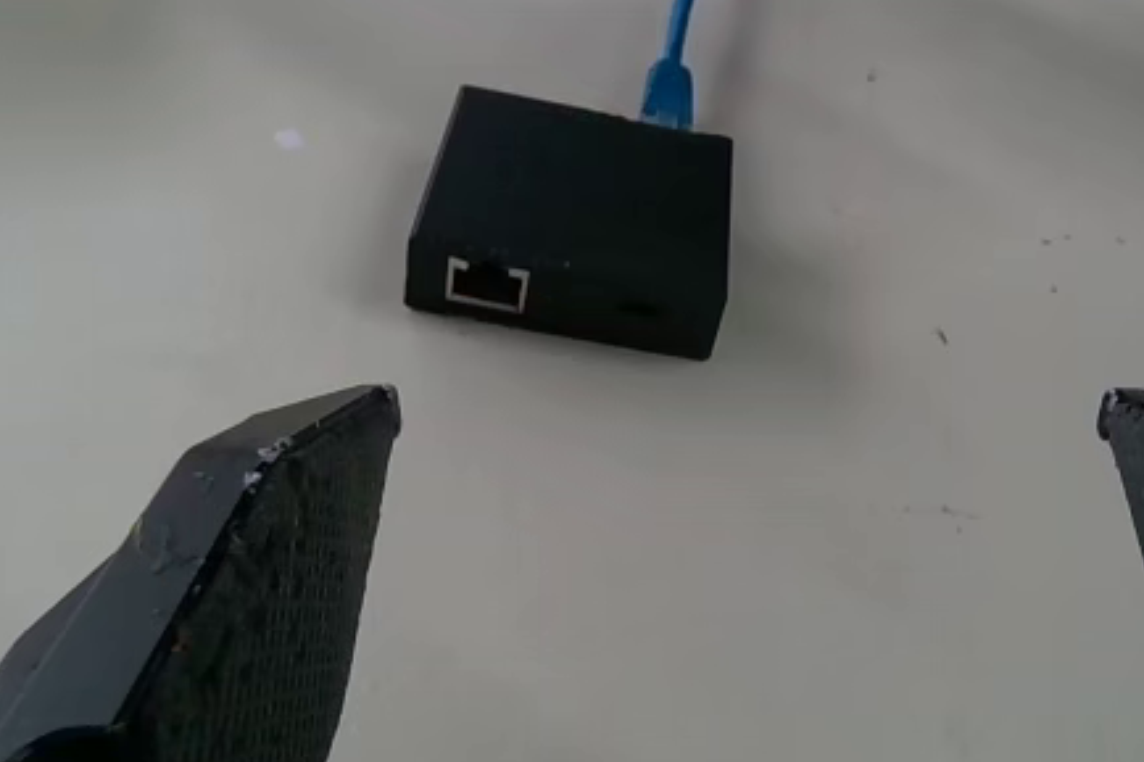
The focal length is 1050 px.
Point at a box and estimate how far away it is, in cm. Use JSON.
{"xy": [573, 220], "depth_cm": 18.4}
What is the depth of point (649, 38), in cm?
25.5
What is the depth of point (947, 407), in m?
0.193
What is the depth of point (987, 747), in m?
0.144
